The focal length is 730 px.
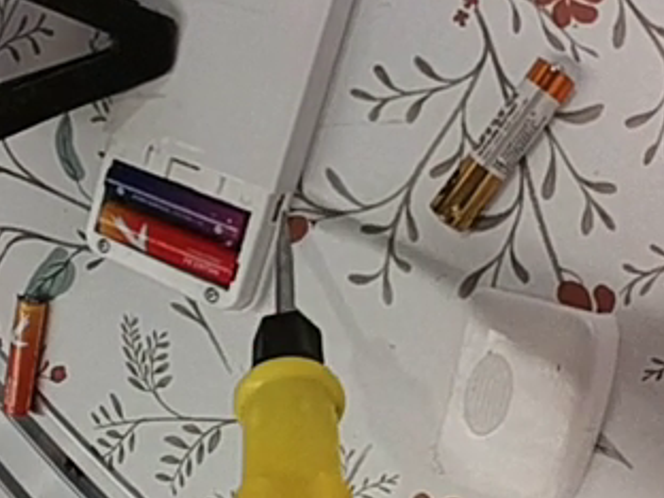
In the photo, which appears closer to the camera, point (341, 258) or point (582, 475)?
point (582, 475)

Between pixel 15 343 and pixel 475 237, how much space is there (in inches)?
6.15

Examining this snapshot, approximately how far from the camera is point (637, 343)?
152mm

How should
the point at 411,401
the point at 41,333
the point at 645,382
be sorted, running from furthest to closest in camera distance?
the point at 41,333 → the point at 411,401 → the point at 645,382

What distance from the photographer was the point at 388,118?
0.581 feet

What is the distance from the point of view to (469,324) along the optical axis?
167mm

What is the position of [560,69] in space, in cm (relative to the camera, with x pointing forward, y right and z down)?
(15.1, 5.0, -3.8)

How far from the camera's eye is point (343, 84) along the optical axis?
183mm

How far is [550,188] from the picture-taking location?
0.525 feet

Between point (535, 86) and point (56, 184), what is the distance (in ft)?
0.522

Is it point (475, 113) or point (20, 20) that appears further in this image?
point (20, 20)

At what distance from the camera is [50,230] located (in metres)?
0.234

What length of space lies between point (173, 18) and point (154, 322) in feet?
0.292

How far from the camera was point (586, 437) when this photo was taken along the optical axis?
15.1 cm

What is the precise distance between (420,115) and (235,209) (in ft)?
0.170

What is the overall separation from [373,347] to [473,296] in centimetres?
2.9

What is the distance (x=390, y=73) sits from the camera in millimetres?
177

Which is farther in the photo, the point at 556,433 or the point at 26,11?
the point at 26,11

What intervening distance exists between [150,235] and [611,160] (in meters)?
0.118

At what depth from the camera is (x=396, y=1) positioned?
6.89 inches

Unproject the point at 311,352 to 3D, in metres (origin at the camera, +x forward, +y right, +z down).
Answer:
(0.129, -0.004, 0.018)

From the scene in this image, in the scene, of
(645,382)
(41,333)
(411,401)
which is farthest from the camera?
(41,333)

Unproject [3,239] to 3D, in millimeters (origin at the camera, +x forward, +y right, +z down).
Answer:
(245, -119, -2)
